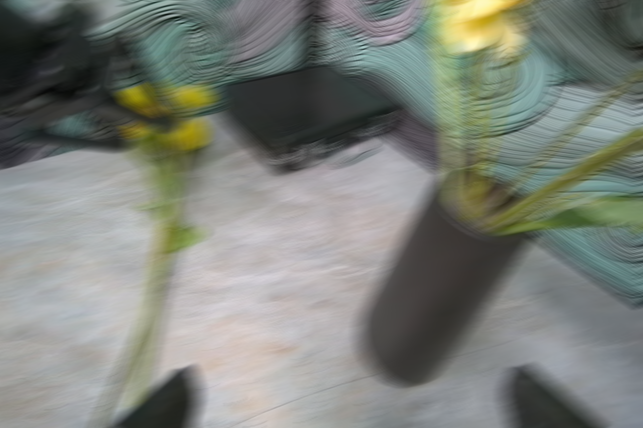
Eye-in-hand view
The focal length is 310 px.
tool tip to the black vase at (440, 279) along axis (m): 0.127
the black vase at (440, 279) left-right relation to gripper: right
